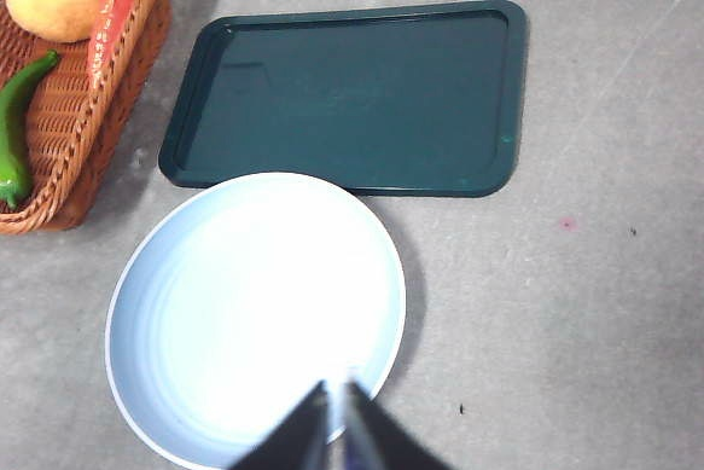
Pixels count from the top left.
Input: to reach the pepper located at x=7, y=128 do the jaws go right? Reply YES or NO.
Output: NO
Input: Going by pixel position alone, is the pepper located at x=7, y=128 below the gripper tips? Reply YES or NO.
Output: NO
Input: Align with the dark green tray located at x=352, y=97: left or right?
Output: Right
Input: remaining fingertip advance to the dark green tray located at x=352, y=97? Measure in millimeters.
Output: 327 mm
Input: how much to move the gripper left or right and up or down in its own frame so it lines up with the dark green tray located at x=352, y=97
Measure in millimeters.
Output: Right by 11 mm; up by 58 mm
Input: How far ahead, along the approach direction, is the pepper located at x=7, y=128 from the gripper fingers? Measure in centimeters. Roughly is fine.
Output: 35 cm
